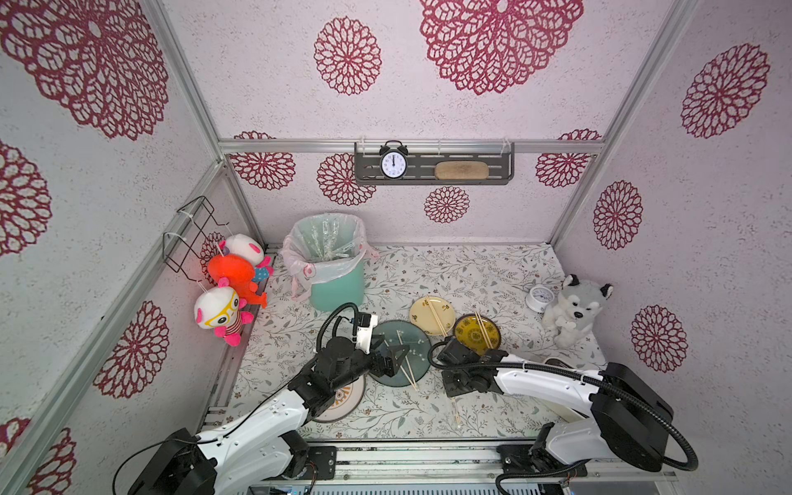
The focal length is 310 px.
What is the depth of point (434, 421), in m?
0.823
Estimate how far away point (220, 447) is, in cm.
45.0
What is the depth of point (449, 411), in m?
0.836
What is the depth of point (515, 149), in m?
0.924
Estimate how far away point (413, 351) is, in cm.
94.1
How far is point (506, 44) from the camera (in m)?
0.763
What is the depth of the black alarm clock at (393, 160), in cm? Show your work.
Edges: (393, 140), (393, 179)
Real size: about 11.9 cm
Size in pixels = 179 - 140 = 39 px
Distance from the camera = focal length * real size / size in pixels = 310 * 11.9 / 39 = 94.6 cm
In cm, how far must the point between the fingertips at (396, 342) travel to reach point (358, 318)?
14.8
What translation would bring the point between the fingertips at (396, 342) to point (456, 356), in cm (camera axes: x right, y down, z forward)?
13.2, 0.6, -10.6
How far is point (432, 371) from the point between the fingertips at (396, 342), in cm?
19.1
